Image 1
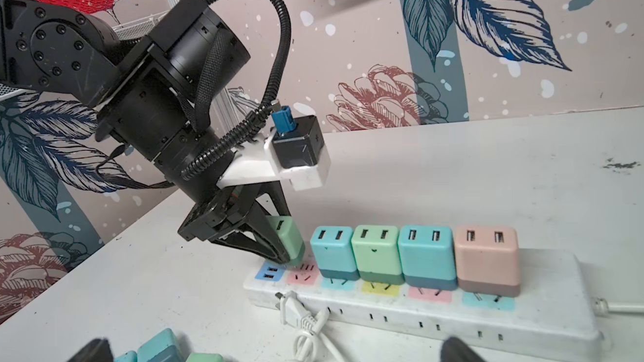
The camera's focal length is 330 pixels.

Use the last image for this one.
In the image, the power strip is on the right.
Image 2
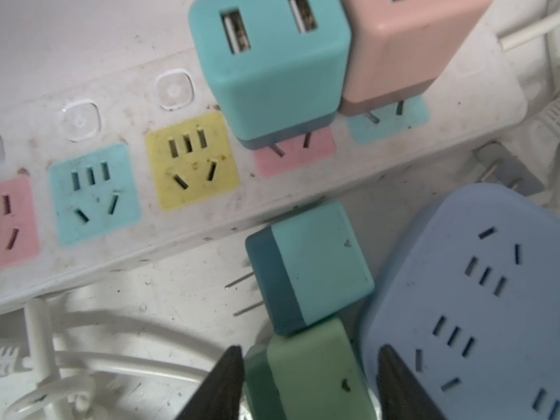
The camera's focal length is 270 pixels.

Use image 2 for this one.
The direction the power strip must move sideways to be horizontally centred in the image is right.
